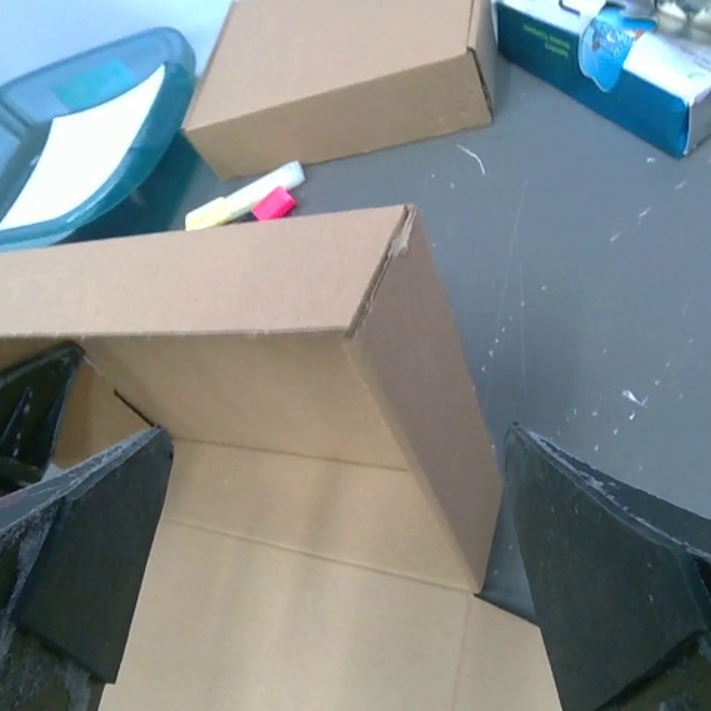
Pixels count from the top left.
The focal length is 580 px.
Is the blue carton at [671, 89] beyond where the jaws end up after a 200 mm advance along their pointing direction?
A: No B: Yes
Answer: B
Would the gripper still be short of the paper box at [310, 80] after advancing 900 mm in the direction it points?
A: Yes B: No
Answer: B
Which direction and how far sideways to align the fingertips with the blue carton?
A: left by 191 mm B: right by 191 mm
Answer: B
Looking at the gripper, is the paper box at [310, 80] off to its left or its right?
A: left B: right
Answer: A
